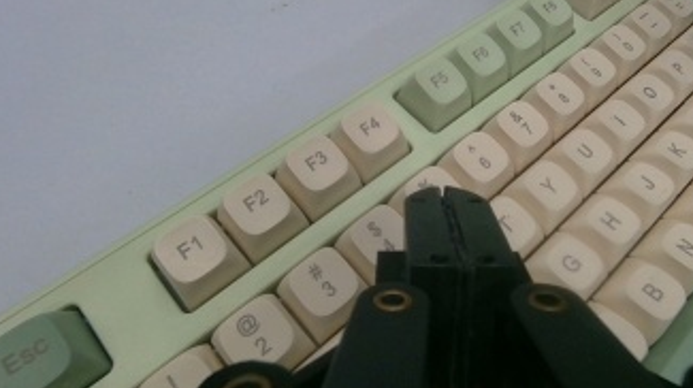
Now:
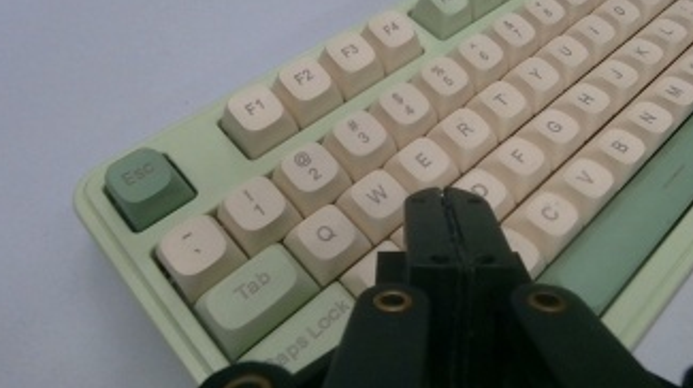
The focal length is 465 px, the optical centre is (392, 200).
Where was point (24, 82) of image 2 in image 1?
out of view
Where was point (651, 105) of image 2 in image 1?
[690, 228]
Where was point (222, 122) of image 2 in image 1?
[151, 257]
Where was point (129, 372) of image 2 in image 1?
out of view
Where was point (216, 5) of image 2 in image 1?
[174, 61]
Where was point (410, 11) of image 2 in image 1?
[396, 92]
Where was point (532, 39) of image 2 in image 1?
[544, 136]
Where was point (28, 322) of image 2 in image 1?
out of view
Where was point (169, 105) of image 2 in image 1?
[108, 196]
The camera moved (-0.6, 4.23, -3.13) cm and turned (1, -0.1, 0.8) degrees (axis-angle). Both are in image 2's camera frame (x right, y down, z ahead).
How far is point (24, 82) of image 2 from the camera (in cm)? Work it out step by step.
In image 1: out of view, so can't triangulate
Depth ~ 19.7 cm
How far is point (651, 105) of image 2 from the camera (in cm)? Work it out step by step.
In image 1: (690, 228)
Lens distortion: small
Without the rotation = (690, 228) rotated by (-1, 0.1, -0.8) degrees = (692, 232)
Shift in y = 232 - 105 = 127 px
Pixels from centre = 232 - 200 = 32 px
Depth = (focal length * move down - pixels from centre * move ahead) / shift = (465 * 4.23 - 32 * (-3.13)) / 127 = (1966.95 - (-100.16)) / 127 = 2067.11 / 127 = 16.3 cm
